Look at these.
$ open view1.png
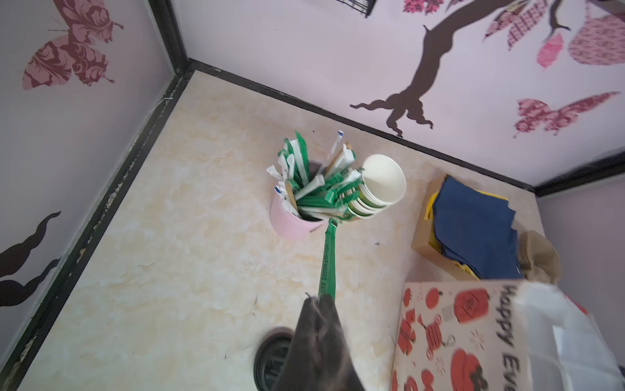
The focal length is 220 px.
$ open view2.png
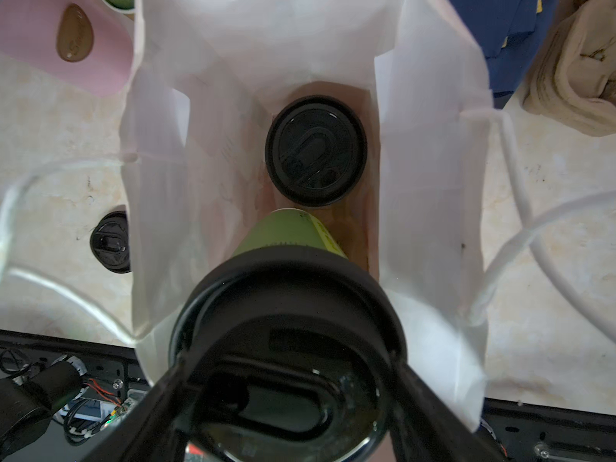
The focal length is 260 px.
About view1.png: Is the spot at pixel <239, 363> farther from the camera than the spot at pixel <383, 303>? Nope.
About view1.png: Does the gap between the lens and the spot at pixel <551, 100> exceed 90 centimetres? Nope.
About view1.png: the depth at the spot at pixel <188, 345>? Roughly 36.6 centimetres from the viewpoint.
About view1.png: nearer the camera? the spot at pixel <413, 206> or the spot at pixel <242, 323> That would be the spot at pixel <242, 323>.
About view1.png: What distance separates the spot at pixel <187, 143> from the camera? 48.2 centimetres or so.
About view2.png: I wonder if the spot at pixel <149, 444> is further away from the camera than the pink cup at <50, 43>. Nope.
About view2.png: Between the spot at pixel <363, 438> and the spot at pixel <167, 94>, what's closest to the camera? The spot at pixel <363, 438> is closer to the camera.
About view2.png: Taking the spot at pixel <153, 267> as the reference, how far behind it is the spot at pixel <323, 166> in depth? 8.9 centimetres farther.
